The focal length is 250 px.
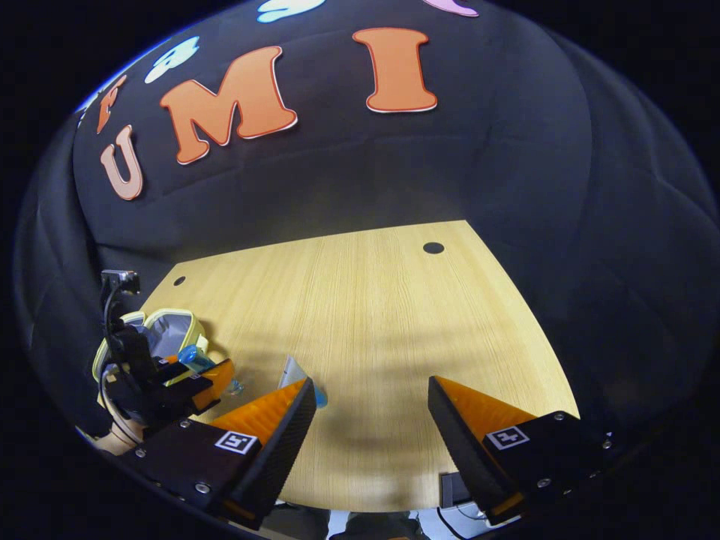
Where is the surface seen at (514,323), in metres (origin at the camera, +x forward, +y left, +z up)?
(0.363, -0.282, -0.109)

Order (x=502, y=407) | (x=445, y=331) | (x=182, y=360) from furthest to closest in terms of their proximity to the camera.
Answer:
(x=445, y=331)
(x=182, y=360)
(x=502, y=407)

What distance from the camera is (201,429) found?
0.063 metres

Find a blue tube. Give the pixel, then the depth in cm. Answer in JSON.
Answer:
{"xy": [194, 358], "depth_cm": 26.1}

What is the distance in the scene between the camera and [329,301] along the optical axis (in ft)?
1.608

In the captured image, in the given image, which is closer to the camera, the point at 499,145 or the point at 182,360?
the point at 182,360

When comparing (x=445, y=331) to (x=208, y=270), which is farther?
(x=208, y=270)

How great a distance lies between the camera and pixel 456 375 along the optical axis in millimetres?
314

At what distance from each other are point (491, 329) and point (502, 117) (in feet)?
1.819

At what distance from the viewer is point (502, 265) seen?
688mm

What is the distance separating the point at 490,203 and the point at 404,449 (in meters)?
0.692

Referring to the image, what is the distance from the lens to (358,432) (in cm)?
26.3

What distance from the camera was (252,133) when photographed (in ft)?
1.425

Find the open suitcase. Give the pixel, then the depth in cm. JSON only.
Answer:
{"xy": [172, 334], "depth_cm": 44.0}

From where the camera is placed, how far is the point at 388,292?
48.3 cm

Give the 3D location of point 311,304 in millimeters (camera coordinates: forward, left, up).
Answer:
(491, 101, -81)

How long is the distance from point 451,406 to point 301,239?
2.223 ft

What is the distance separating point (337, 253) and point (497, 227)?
0.499m

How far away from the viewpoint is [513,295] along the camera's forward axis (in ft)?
1.366
